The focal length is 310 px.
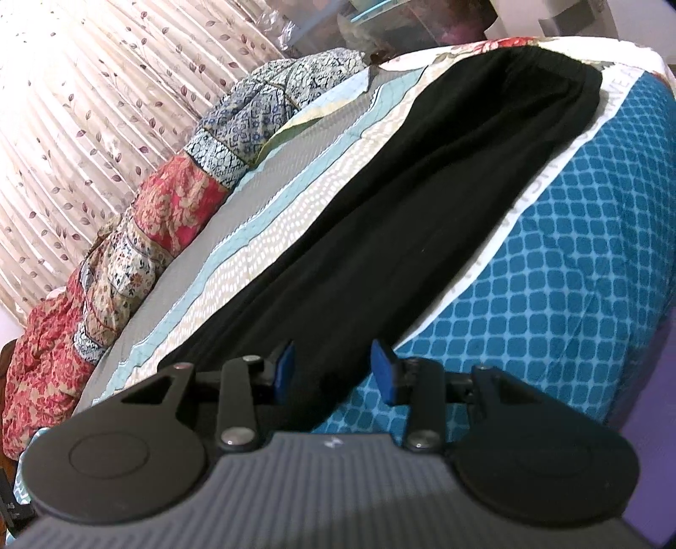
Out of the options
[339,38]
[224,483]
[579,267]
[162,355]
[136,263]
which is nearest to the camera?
[224,483]

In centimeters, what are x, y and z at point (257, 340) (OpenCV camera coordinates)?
(-5.5, 5.2, 23.1)

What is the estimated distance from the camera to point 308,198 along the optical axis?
0.409 m

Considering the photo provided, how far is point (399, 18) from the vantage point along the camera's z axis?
543mm

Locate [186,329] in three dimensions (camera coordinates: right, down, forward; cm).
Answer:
(-21.7, 8.7, 43.4)

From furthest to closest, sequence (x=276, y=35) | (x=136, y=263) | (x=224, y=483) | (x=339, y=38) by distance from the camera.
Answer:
(x=276, y=35)
(x=339, y=38)
(x=136, y=263)
(x=224, y=483)

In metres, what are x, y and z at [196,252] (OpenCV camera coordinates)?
(-0.290, -0.040, 0.638)

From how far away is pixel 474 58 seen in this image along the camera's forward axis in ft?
0.684

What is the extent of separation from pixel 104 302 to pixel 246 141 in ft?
1.834

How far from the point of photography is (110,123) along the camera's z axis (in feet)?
3.289

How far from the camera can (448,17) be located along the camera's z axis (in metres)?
0.456

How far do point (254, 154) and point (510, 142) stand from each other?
0.654 m

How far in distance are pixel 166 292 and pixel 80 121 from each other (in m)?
1.048

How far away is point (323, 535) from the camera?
3.3cm

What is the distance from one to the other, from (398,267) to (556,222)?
0.336 ft

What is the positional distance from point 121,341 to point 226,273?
1.633ft

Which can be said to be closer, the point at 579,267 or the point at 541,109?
the point at 579,267

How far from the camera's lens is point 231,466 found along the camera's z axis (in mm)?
47

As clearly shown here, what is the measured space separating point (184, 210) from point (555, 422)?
77.8 cm

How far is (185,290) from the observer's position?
548 mm

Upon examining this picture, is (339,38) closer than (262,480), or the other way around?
(262,480)

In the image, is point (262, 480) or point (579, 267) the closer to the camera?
point (262, 480)

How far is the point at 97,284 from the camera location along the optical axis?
76.6cm
